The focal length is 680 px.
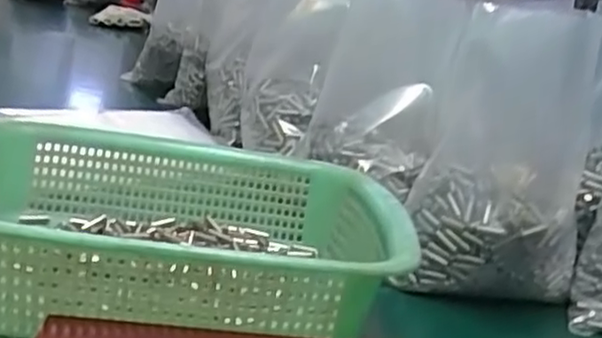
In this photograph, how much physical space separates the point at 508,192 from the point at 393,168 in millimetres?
105

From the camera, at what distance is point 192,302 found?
435 mm

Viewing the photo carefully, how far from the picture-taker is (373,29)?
2.114 feet

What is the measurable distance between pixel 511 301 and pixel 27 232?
0.359m

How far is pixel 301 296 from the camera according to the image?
352mm

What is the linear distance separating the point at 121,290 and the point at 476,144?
0.960 feet

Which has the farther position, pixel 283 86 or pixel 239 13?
pixel 239 13

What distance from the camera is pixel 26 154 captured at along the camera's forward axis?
0.504m

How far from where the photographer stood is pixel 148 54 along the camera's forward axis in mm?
978

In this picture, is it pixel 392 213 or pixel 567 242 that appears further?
pixel 567 242

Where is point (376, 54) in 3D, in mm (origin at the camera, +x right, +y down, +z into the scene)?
(74, -112, 665)

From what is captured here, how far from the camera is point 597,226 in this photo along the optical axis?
0.518 meters

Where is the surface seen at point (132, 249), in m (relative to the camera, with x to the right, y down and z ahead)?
(-0.079, 0.038, 0.321)

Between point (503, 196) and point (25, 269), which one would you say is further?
point (503, 196)

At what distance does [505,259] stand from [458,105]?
0.408 ft

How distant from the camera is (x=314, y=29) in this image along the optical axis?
2.200 ft

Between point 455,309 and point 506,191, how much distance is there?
0.338ft

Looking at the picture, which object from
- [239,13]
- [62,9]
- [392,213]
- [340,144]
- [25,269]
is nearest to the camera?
[25,269]

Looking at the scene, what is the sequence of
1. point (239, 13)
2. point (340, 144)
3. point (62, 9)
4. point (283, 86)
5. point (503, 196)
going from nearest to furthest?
point (503, 196) < point (340, 144) < point (283, 86) < point (239, 13) < point (62, 9)

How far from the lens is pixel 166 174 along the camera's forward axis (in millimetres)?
534

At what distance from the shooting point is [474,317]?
530 mm

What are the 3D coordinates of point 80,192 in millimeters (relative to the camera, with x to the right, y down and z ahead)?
(-171, 19, 532)

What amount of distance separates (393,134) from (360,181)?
0.312 ft
